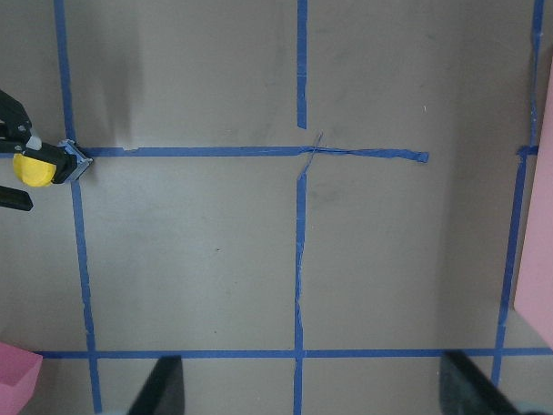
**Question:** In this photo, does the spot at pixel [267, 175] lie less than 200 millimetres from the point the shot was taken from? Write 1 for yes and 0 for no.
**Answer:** 0

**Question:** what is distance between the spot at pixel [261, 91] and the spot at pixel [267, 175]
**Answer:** 87 millimetres

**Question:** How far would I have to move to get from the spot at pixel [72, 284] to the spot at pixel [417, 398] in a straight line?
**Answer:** 426 millimetres

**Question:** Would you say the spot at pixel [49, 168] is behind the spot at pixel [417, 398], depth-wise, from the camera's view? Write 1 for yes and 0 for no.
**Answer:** 0

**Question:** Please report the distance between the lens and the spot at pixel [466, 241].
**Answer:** 468 millimetres

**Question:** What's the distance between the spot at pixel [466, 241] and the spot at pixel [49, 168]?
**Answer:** 428 millimetres

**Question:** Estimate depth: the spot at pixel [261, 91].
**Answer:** 435 millimetres

